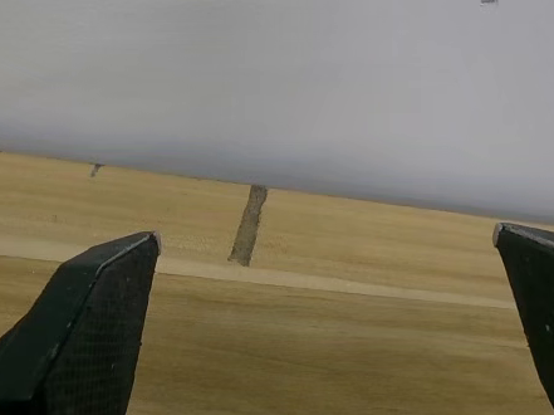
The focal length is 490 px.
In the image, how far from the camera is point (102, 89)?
23.7 centimetres

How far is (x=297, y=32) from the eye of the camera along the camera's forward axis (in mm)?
217

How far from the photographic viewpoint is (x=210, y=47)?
0.726 feet

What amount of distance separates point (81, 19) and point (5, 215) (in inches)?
3.53

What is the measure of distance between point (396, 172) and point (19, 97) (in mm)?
202

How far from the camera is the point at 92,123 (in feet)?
0.823

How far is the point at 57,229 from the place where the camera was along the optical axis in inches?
8.27

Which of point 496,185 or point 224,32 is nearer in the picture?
point 224,32

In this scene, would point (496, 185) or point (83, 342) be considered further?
point (496, 185)

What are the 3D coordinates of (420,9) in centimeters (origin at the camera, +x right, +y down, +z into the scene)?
(6.3, -8.7, 21.1)

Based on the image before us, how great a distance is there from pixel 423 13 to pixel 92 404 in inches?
8.03

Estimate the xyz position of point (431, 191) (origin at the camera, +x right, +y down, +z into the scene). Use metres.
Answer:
(0.093, -0.009, 0.295)

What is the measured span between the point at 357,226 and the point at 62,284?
0.206 m

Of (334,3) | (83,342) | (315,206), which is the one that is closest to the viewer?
(83,342)

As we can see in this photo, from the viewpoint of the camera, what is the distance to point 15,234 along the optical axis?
204 millimetres

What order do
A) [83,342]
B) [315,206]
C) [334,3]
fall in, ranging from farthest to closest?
[315,206], [334,3], [83,342]

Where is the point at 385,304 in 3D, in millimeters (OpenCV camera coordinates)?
(50, 45, 230)

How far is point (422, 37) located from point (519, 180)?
0.123 meters

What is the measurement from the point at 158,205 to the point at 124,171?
26 mm

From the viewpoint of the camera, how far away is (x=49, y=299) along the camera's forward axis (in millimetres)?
70

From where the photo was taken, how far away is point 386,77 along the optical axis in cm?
23.6

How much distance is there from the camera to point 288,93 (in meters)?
0.241

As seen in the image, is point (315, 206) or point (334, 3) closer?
point (334, 3)
